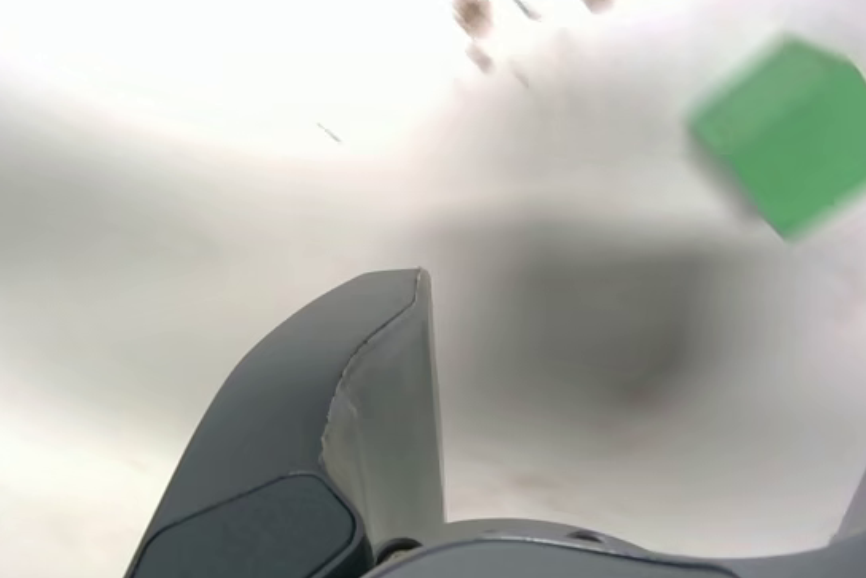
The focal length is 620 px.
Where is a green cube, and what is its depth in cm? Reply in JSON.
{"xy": [799, 129], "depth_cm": 18.0}
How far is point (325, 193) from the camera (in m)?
0.24
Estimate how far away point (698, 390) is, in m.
0.29
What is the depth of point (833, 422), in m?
0.29
